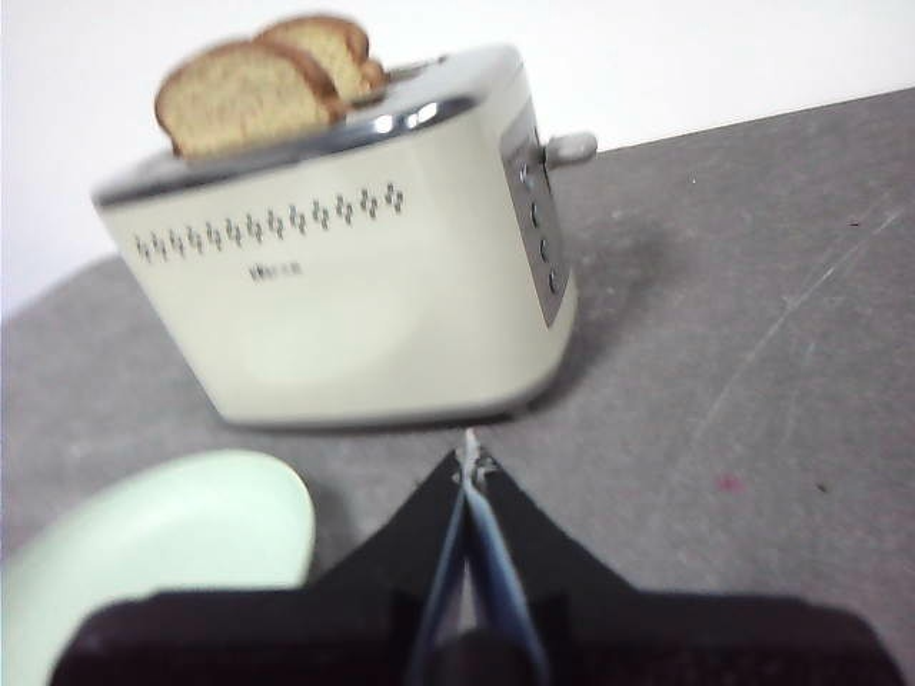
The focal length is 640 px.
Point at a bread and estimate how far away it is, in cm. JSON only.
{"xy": [246, 93], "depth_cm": 33.8}
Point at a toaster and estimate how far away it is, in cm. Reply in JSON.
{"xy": [366, 270], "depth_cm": 32.7}
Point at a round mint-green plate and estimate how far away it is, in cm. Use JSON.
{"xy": [208, 520], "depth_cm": 37.2}
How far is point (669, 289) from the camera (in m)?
0.450
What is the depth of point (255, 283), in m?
0.350
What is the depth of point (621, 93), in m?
0.709
